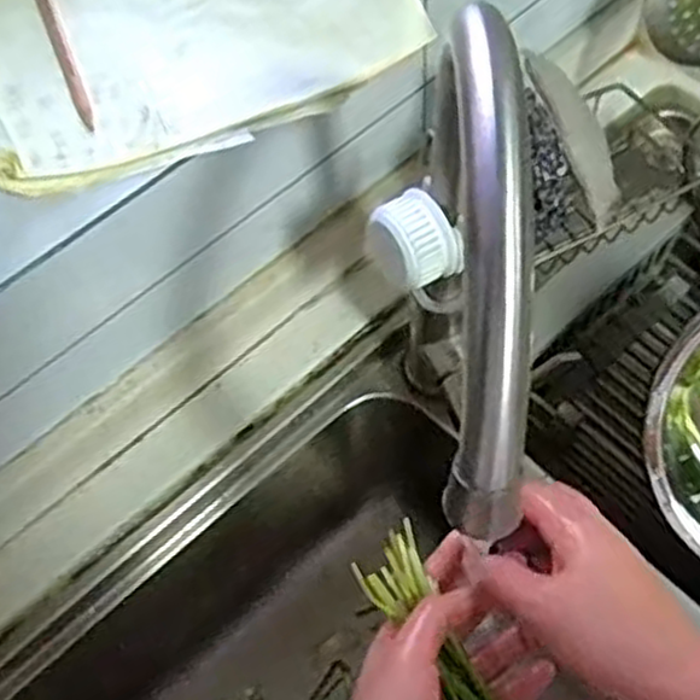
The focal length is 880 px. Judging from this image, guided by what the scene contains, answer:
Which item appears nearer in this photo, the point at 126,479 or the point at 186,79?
the point at 186,79

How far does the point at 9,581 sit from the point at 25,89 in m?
0.309

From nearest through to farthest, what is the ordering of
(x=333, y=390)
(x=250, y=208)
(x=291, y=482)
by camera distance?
(x=250, y=208), (x=333, y=390), (x=291, y=482)

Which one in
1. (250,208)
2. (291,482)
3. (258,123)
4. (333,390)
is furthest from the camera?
(291,482)

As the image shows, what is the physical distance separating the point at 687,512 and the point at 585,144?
0.815ft

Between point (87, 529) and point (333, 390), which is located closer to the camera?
point (87, 529)

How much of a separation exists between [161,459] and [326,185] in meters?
0.226

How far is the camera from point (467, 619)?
42.7cm

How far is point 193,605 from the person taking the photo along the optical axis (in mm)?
732

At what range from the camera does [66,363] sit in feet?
1.907

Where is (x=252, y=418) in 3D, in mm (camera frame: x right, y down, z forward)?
(-70, 50, 639)

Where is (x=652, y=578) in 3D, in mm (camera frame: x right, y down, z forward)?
(129, 97, 370)

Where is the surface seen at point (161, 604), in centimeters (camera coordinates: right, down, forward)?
(-15.5, 20.8, 71.8)

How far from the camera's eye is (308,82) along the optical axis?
21.20 inches

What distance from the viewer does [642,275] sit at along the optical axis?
0.784 m

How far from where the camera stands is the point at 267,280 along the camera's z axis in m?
0.632

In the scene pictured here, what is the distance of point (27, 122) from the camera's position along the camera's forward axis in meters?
0.516

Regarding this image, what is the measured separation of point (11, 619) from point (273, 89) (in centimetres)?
37.3

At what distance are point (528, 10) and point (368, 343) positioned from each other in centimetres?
32.0

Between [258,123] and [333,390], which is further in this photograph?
[333,390]

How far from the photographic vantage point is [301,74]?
539mm

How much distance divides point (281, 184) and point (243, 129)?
7.9 centimetres

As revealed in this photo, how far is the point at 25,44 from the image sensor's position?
21.88 inches
